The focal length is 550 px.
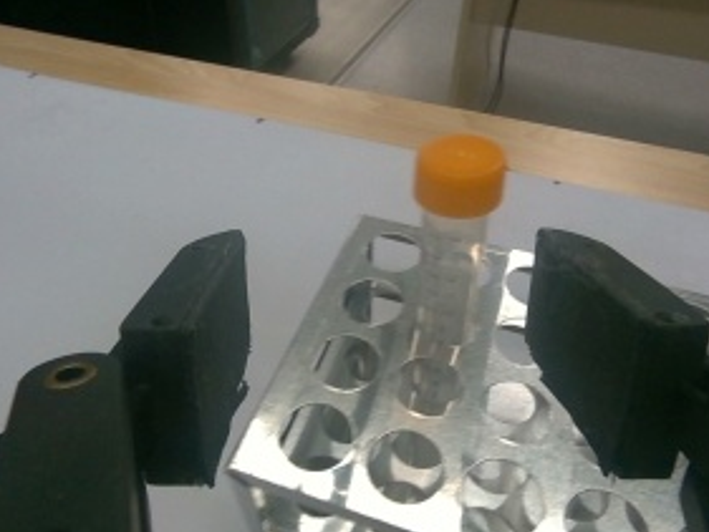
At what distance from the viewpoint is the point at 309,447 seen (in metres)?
0.14

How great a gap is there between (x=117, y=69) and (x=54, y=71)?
0.05 meters

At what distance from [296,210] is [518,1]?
1.20 meters

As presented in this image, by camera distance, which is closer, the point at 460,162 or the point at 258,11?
the point at 460,162

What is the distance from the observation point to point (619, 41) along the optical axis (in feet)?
4.17

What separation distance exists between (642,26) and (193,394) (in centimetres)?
144.6

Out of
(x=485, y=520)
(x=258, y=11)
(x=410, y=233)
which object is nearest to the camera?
(x=485, y=520)

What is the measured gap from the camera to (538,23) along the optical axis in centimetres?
131.0

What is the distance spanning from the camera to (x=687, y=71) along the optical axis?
1.95m

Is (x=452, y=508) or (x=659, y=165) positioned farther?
(x=659, y=165)

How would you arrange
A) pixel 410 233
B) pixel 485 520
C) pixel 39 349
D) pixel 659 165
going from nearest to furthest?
1. pixel 485 520
2. pixel 410 233
3. pixel 39 349
4. pixel 659 165

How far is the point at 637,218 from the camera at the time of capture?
1.026 ft

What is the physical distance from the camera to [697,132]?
1654 millimetres

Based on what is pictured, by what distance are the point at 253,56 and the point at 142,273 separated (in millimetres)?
1482

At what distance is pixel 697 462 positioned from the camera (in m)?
0.07

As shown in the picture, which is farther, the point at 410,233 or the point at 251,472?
the point at 410,233

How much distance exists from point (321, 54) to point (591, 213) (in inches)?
74.14

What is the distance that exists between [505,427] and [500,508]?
0.068 ft

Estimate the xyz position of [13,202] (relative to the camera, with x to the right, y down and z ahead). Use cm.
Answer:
(-19.6, -3.6, 31.2)

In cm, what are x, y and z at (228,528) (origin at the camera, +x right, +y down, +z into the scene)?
(-4.4, 9.1, 18.7)

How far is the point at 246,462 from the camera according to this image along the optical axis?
13.0 cm

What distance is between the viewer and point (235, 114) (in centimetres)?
38.4

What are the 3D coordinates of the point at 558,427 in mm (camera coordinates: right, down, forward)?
(52, 41, 137)
